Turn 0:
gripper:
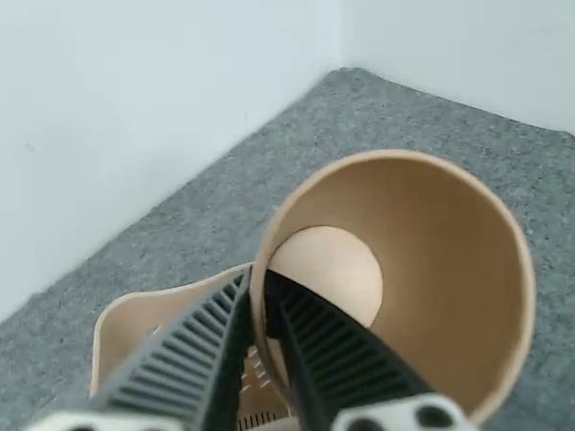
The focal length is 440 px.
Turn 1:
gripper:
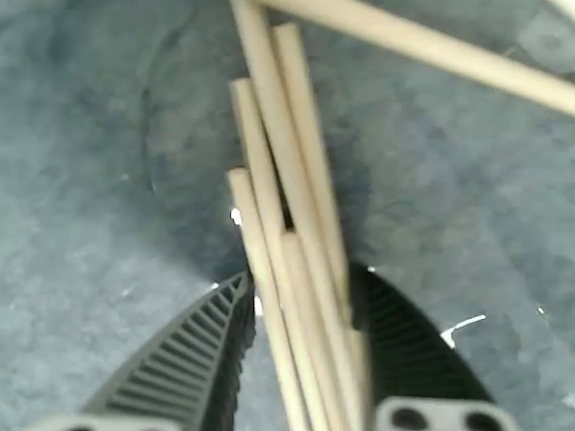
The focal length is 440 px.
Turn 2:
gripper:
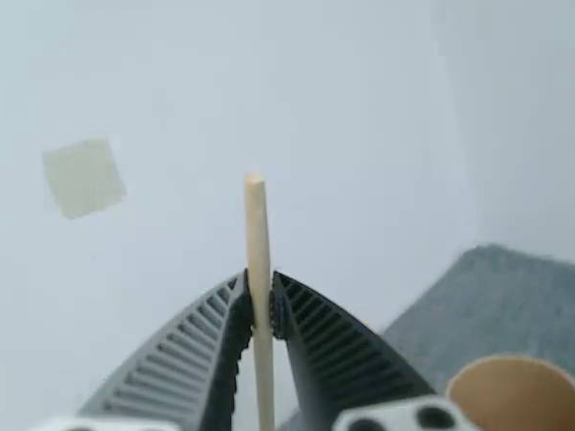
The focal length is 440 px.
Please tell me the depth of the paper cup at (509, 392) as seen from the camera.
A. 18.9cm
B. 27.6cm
B
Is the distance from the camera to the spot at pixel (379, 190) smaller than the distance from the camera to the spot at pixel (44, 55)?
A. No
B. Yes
A
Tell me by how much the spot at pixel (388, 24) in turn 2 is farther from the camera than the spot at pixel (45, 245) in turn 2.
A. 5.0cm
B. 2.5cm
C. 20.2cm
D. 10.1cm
C
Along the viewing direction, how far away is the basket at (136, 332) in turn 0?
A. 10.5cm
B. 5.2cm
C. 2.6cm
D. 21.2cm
D
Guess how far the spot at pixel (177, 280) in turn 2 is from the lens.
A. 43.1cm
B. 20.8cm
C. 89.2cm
A
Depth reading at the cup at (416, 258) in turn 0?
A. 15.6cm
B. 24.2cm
A
